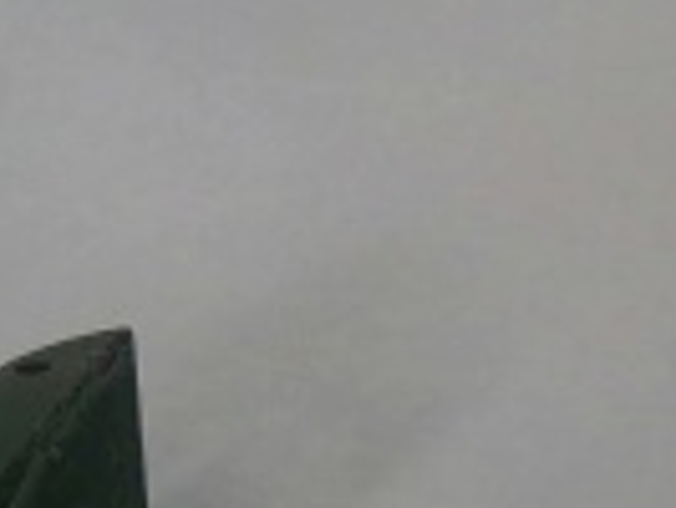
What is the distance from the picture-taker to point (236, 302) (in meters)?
0.15

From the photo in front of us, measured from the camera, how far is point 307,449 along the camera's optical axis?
0.15 m

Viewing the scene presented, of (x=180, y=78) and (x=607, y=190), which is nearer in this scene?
(x=180, y=78)

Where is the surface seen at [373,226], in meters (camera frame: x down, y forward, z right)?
(-0.004, 0.168, 0.006)

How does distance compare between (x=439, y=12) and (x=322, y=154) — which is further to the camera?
(x=439, y=12)

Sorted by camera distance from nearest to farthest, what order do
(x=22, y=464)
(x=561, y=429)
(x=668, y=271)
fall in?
(x=22, y=464)
(x=561, y=429)
(x=668, y=271)

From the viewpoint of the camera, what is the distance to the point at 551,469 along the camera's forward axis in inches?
6.30

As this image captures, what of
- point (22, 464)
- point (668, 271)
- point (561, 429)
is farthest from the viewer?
point (668, 271)

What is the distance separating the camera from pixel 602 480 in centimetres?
16.2

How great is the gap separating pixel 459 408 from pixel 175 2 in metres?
0.07

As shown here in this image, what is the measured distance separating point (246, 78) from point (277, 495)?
0.07 meters

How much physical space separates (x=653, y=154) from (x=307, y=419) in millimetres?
87

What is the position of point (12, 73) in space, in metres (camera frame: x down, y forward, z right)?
(-0.024, 0.158, -0.044)

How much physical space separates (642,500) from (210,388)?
6.8 centimetres

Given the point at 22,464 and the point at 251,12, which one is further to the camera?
the point at 251,12

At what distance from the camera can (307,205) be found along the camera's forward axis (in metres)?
0.17

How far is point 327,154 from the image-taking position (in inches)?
6.75

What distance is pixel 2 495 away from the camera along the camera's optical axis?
70 millimetres

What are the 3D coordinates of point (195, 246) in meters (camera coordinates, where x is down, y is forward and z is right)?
(-0.001, 0.156, -0.019)

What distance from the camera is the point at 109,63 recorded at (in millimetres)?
165

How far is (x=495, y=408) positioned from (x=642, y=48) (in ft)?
0.28

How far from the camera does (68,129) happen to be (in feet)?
0.52
